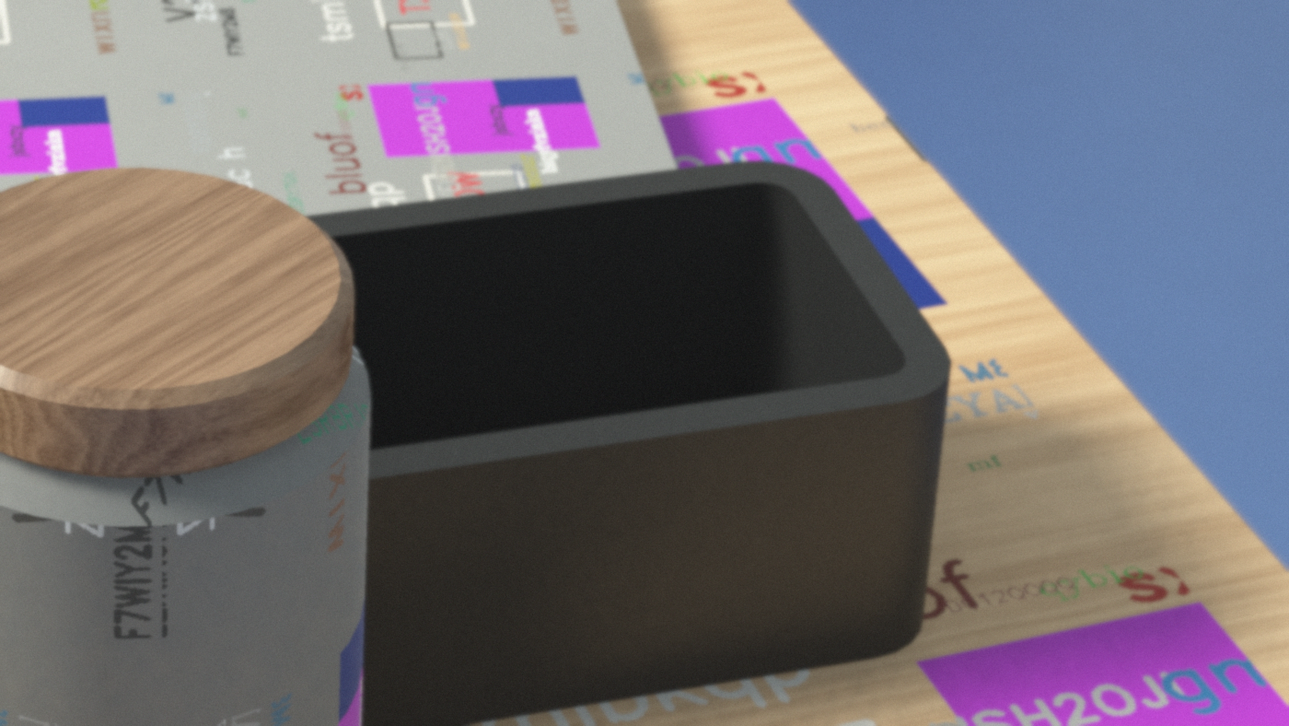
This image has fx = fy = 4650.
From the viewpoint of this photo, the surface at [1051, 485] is 0.871 metres away.
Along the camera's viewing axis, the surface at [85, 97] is 0.950 metres out.
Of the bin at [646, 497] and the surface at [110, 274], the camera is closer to the surface at [110, 274].
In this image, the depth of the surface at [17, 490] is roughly 0.658 metres.
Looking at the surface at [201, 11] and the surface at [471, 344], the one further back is the surface at [201, 11].
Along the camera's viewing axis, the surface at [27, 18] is 0.975 metres out.
